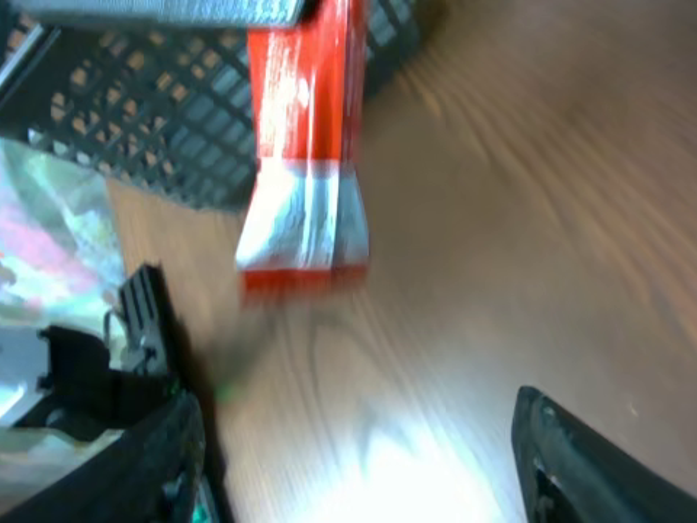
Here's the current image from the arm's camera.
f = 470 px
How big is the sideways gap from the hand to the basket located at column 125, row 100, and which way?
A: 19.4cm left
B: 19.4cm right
A
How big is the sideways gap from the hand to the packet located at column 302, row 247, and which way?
1.1cm left
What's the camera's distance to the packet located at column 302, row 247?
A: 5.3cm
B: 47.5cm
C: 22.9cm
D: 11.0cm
D
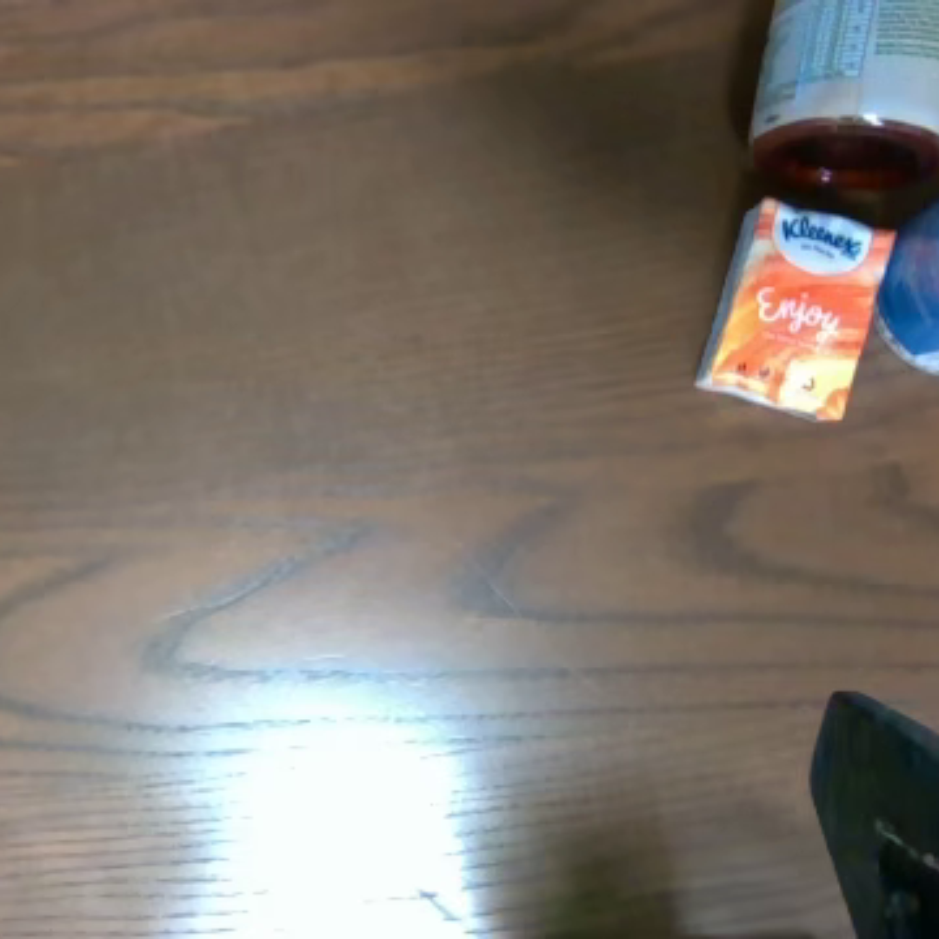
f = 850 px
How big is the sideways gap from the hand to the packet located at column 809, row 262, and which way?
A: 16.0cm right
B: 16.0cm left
A
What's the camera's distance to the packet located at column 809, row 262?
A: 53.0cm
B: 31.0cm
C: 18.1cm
B
